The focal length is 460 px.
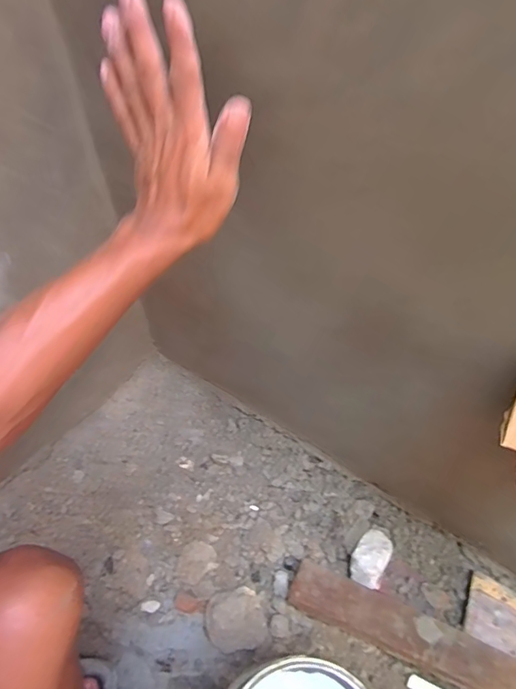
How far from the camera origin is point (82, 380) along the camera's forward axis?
0.720 metres

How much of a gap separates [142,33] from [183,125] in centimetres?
6.1

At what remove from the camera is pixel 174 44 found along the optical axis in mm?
302

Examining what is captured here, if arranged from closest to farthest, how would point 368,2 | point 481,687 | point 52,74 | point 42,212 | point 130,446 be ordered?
point 368,2, point 52,74, point 42,212, point 481,687, point 130,446

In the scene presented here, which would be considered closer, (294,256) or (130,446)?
(294,256)

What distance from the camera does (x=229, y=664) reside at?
617mm

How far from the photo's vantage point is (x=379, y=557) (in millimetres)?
659

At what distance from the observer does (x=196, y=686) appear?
618 mm

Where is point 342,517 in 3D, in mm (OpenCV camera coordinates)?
(133, 271, 715)

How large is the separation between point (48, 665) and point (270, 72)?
1.530ft

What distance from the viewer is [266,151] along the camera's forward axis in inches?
14.81

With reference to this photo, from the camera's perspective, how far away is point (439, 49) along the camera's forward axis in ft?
0.847

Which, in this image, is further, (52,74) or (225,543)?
(225,543)

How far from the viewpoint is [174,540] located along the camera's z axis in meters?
0.701

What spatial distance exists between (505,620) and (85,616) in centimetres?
59.2

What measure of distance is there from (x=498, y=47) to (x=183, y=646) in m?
0.743

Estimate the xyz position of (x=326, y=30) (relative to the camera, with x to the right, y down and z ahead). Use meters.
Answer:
(0.043, -0.195, 0.283)

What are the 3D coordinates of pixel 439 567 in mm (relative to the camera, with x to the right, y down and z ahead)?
(282, 346, 710)

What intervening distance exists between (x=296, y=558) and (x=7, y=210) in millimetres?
604

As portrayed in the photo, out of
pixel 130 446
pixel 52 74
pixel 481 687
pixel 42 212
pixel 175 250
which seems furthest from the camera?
pixel 130 446

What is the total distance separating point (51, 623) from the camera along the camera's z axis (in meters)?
0.352

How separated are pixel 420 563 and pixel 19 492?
2.115ft

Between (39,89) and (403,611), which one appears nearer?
(39,89)
